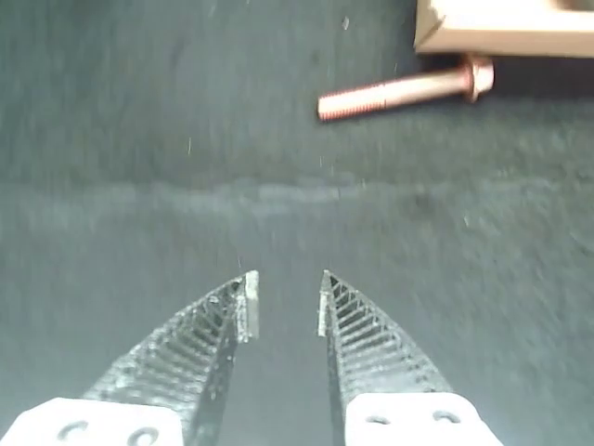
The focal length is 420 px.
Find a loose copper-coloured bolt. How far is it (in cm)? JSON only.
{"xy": [399, 88], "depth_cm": 18.1}
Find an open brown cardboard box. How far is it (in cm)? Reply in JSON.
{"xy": [501, 28], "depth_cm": 15.1}
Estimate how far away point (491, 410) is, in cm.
20.8
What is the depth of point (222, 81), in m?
0.19
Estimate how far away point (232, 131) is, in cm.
19.6
